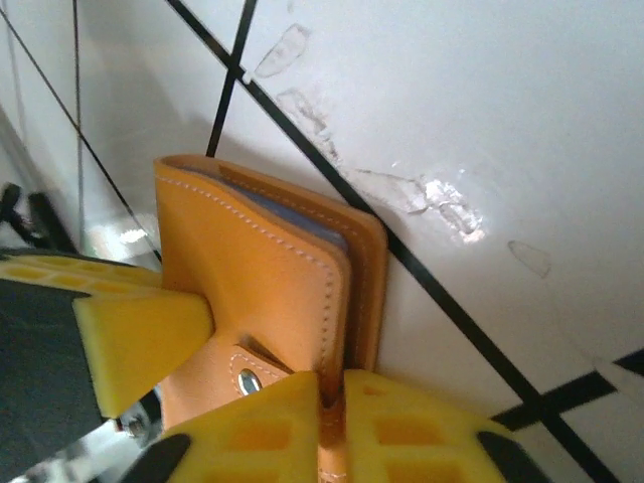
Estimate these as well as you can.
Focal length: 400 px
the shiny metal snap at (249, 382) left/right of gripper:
Left.
